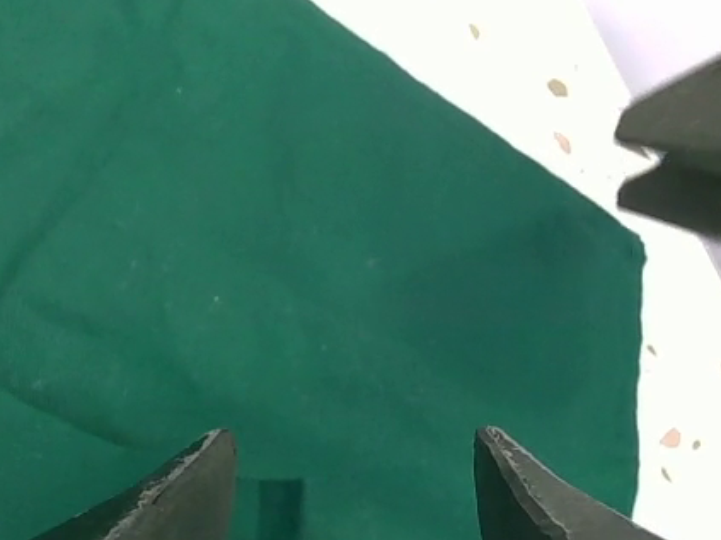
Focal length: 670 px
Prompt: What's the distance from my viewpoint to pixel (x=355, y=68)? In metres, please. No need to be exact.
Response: Around 0.32 metres.

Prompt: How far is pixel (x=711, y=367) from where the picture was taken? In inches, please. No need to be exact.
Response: Around 15 inches.

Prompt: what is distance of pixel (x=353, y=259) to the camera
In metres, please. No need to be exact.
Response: Around 0.28 metres.

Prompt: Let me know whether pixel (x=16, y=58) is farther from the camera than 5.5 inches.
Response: Yes.

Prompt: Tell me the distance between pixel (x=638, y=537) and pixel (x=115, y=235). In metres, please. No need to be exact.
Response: Around 0.20 metres.

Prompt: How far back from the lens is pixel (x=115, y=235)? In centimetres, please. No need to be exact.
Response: Around 24 centimetres.

